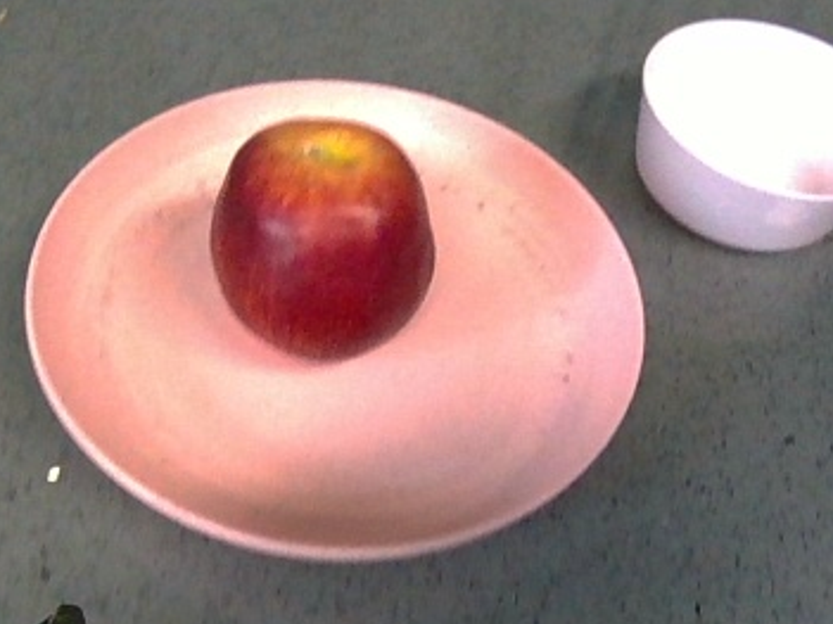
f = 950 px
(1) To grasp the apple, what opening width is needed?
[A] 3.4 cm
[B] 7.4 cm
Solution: B
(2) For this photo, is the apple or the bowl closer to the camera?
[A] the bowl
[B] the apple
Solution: B
